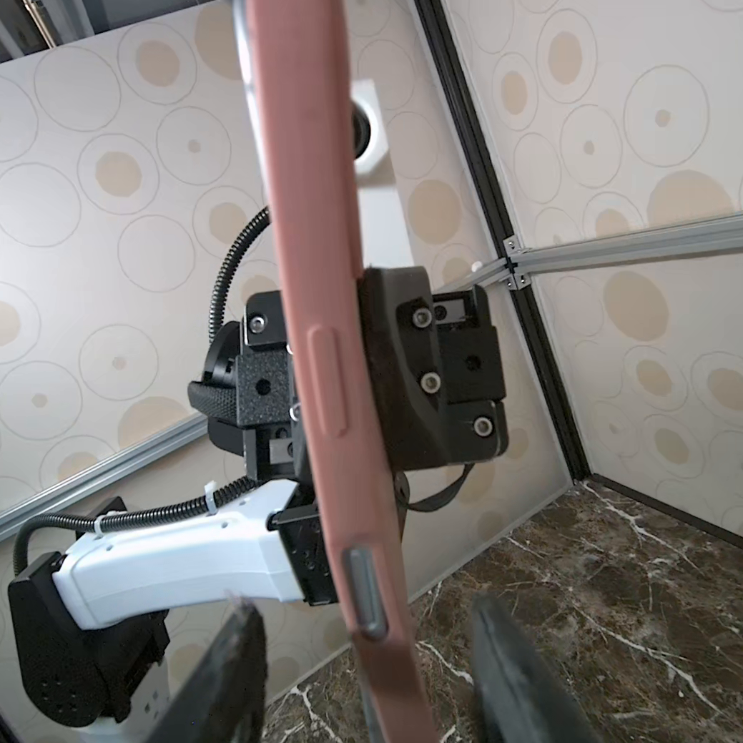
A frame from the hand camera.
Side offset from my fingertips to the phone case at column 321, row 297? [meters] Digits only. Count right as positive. -0.007
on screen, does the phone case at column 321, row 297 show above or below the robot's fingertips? above
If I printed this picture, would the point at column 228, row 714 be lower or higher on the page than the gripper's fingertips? lower
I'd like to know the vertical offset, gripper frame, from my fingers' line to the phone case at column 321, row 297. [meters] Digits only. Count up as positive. 0.063
